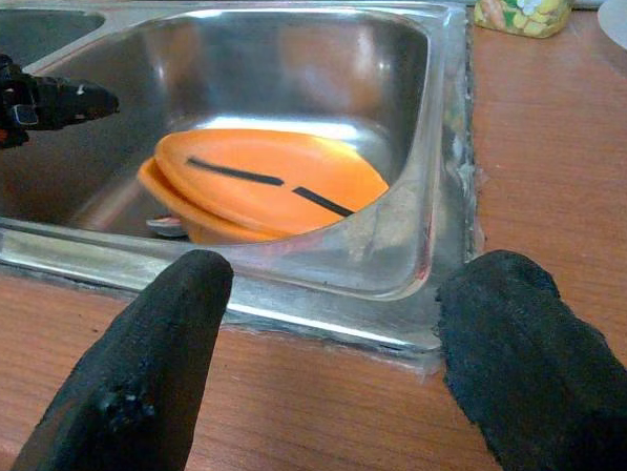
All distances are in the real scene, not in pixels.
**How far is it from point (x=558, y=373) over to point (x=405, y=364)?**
~7.5 centimetres

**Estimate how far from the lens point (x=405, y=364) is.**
~13.7 centimetres

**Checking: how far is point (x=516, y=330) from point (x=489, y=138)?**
~20.6 centimetres

